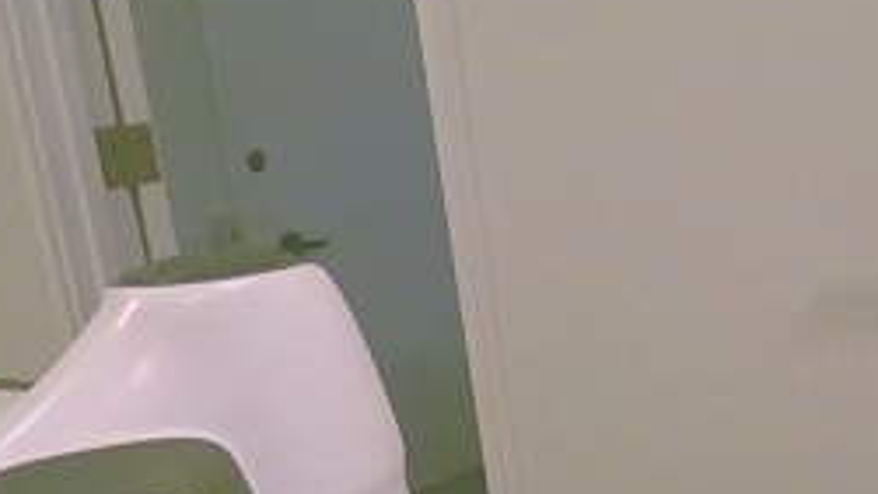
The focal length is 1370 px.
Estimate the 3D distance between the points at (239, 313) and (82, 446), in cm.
6.6
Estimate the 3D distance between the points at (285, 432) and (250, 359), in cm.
2.7
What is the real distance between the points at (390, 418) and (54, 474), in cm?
11.9
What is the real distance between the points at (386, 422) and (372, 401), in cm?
1.0
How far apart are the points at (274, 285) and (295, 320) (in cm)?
1.3
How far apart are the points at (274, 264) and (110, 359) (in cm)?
6.2
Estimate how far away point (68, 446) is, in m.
0.427
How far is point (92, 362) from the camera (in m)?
0.445
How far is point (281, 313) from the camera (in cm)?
45.6
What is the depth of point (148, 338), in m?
0.445
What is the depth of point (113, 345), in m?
0.447
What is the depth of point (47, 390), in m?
0.445
